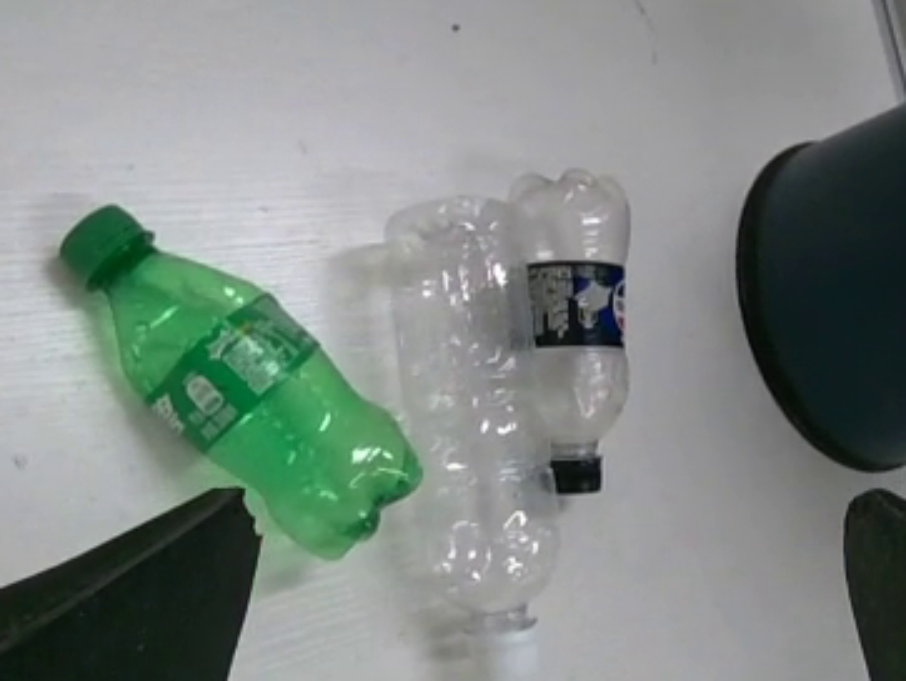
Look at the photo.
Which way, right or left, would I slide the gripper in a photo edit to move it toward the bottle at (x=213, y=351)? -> left
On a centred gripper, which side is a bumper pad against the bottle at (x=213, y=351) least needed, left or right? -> right
